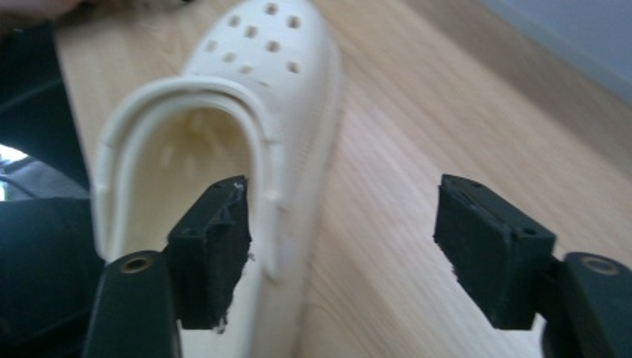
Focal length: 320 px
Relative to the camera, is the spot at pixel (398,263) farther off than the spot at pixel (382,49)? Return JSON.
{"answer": false}
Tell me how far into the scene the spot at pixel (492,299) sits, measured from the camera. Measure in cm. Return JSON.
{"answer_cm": 7.5}
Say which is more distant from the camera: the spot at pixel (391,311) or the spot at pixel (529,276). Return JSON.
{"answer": "spot at pixel (391,311)"}
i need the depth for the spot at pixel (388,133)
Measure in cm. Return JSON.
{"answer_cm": 22.1}
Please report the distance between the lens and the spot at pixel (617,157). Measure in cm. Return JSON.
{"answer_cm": 18.9}
